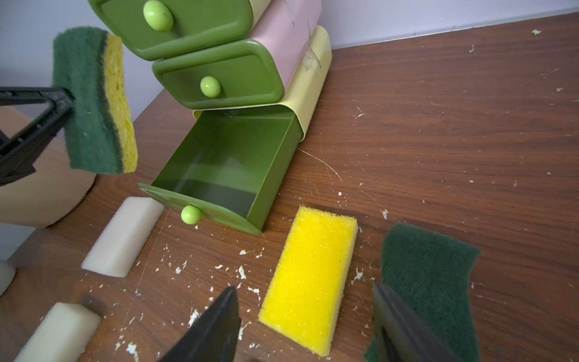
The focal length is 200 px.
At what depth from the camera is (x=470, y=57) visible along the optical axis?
33.6 centimetres

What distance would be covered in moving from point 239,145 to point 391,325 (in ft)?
1.13

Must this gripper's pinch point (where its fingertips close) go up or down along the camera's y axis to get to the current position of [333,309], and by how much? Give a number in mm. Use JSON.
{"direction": "down", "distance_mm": 59}

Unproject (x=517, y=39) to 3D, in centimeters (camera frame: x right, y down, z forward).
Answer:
(34.9, -21.1, 32.1)

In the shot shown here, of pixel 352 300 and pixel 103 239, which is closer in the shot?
pixel 352 300

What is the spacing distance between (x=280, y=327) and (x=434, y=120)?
0.32 meters

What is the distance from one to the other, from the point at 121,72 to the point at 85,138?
0.220ft

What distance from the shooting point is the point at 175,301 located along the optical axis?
0.26 m

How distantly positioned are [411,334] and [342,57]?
0.49 m

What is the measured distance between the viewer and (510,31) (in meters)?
0.33

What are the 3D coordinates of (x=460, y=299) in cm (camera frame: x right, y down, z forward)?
(12.9, 8.8, 16.0)

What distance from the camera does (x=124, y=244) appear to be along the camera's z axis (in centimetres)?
31.4

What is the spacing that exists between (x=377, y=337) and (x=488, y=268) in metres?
0.17

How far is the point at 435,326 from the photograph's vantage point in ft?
0.51

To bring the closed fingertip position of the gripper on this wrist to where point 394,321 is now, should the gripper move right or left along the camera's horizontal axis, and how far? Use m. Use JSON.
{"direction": "right", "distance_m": 0.034}

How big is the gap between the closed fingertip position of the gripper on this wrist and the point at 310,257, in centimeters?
12.3

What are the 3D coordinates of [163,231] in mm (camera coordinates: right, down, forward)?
(-224, 78, 338)

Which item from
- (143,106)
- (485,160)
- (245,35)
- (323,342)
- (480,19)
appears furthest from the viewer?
(143,106)

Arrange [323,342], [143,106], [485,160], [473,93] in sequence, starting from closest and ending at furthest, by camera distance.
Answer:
[323,342], [485,160], [473,93], [143,106]

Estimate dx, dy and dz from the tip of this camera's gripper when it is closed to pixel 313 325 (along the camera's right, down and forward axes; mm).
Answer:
(13, 70, 87)

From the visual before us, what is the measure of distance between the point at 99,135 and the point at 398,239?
0.965ft

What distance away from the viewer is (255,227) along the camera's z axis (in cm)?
25.1

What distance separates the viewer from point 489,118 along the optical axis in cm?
26.8

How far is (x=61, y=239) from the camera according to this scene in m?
0.42

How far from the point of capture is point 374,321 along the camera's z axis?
0.301 ft

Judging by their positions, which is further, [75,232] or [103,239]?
[75,232]

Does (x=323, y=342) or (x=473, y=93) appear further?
(x=473, y=93)
